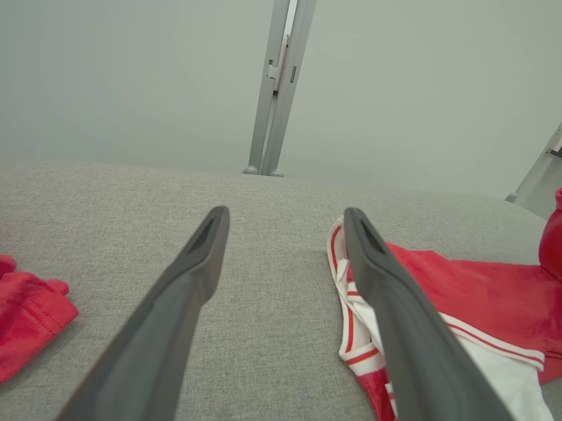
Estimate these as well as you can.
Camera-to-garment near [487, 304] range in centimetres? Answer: Around 25.8cm.
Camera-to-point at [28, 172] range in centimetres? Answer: Around 32.9cm.
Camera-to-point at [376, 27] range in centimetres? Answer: Around 63.0cm.
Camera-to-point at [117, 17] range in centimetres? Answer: Around 52.2cm.
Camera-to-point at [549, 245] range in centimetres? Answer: Around 31.7cm.
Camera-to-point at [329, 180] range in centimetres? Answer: Around 83.6cm.
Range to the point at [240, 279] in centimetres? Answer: About 24.8cm.
